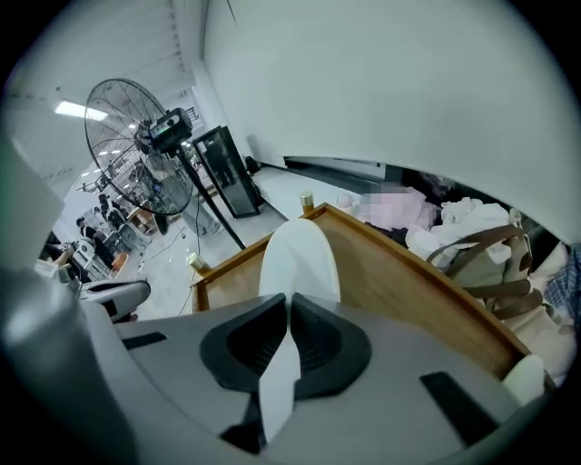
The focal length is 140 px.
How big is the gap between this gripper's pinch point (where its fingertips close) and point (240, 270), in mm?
128

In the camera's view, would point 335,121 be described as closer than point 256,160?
Yes

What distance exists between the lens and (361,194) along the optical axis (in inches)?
27.03

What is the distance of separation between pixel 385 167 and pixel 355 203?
0.783 feet

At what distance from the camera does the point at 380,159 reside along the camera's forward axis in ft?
1.427

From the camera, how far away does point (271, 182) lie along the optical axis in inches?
52.14

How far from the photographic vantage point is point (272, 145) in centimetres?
100.8

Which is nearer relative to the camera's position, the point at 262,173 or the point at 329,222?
the point at 329,222

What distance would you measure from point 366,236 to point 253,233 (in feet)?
4.377

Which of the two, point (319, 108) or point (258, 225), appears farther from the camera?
point (258, 225)

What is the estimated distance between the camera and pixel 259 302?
0.086m

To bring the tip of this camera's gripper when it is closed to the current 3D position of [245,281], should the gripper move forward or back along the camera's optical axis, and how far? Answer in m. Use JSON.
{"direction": "forward", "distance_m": 0.085}

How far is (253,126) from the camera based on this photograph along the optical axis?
1.058 m

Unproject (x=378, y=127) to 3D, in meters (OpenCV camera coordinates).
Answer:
(0.298, -0.352, 0.362)

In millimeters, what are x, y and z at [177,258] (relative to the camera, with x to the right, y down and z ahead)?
(-1554, 393, 1529)

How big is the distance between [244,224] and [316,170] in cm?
103.5

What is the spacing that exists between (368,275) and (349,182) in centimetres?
75.9

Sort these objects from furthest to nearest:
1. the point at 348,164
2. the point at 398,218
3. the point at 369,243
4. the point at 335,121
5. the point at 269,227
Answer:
1. the point at 269,227
2. the point at 348,164
3. the point at 335,121
4. the point at 398,218
5. the point at 369,243

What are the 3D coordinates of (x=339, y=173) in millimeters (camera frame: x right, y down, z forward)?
(332, -384, 880)

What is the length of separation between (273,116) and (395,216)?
3.019 ft

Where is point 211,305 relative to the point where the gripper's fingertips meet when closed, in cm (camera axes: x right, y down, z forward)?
(-11.4, 6.3, 6.9)

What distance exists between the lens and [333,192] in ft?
2.775

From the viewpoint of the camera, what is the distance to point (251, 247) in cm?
22.2

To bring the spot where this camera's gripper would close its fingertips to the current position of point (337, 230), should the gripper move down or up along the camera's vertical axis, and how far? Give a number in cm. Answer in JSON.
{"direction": "up", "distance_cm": 5.2}

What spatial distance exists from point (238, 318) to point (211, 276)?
6.84 inches

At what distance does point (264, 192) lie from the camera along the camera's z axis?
55.96 inches

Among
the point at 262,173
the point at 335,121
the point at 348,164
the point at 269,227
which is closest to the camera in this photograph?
the point at 335,121
